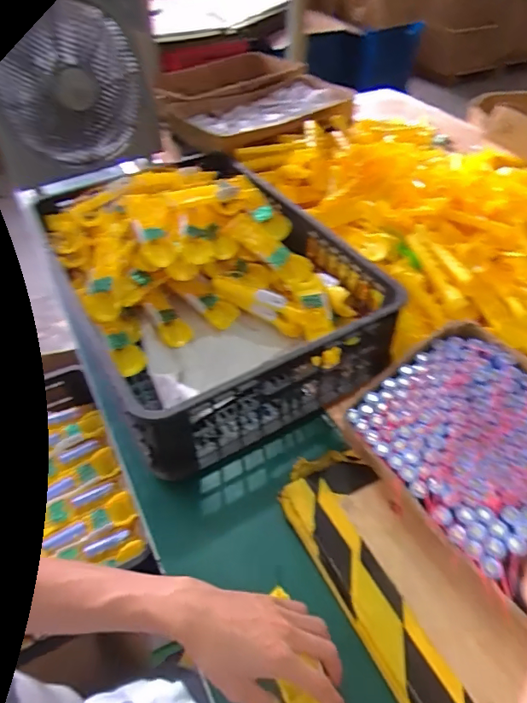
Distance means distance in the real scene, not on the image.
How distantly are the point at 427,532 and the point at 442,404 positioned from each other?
0.485ft

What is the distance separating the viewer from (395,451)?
545 millimetres

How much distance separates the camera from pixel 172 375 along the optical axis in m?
0.693

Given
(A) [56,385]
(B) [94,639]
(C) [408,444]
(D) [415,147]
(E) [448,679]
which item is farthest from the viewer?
(D) [415,147]

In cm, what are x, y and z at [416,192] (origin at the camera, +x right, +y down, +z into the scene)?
(29.2, -30.3, 90.8)

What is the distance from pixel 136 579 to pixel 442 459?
0.345 m

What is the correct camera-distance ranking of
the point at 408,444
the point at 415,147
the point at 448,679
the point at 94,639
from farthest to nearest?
the point at 415,147 → the point at 94,639 → the point at 408,444 → the point at 448,679

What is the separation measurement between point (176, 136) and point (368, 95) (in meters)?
0.826

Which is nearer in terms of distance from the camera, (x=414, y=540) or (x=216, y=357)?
(x=414, y=540)

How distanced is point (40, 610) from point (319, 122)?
1026 mm

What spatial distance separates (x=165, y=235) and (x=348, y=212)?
33.2cm

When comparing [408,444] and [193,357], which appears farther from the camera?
[193,357]

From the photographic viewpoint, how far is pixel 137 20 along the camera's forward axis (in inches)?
41.06

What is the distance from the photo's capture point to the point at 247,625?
0.419 meters

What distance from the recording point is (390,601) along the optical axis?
1.641 feet

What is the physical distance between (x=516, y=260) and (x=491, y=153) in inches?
21.02

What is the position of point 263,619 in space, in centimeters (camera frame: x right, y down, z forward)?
(0.0, 24.2, 43.0)

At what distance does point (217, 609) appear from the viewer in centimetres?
42.3

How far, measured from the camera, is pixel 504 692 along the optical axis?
0.441m

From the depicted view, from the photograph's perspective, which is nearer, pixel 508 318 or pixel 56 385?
pixel 508 318

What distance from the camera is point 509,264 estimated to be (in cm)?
78.0

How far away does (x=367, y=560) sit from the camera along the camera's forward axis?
0.529 m

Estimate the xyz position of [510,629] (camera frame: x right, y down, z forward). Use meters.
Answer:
(0.242, 0.272, 0.466)
